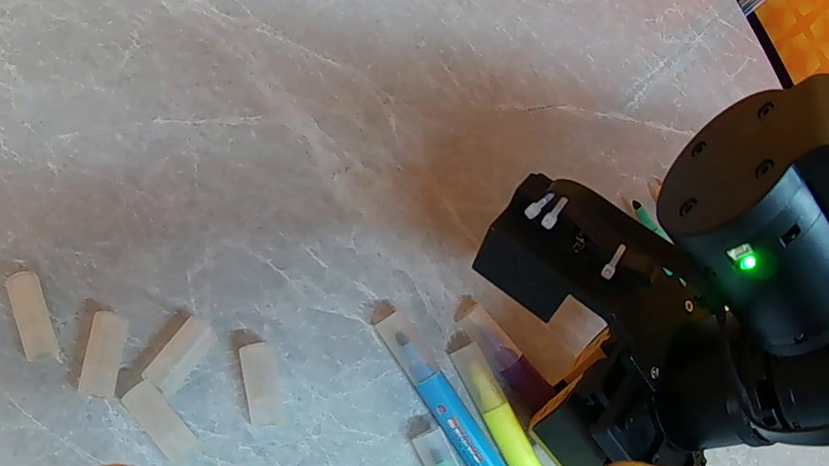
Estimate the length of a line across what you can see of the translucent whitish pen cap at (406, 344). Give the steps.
Real size ≈ 3.5 cm
Opposite edges: (388, 317), (428, 377)
Size in the image = √((428 − 388)² + (377 − 317)²) = 72 px
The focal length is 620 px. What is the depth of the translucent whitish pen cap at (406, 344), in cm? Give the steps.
Distance = focal length × real size / size in the image = 620 × 3.5 / 72 = 30.1 cm
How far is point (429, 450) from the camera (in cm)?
26.8
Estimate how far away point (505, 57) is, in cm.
42.3
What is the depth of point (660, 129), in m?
0.465
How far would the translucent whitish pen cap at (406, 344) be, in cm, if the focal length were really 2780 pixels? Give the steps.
Distance = focal length × real size / size in the image = 2780 × 3.5 / 72 = 135.1 cm
